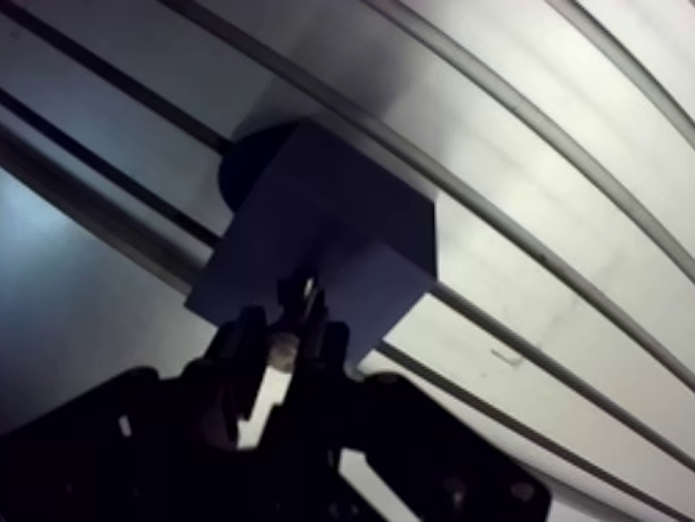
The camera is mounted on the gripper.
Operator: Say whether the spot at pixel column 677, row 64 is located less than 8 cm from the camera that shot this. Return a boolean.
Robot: False
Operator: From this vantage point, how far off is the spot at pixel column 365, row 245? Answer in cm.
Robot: It's about 18.9 cm away.
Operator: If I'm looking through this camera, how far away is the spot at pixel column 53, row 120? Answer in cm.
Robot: I'd say 25.3 cm.
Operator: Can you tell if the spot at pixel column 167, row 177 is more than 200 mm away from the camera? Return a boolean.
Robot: True
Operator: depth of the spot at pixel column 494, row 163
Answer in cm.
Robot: Depth: 23.7 cm.
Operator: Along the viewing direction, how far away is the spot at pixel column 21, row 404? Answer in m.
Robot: Roughly 0.367 m.
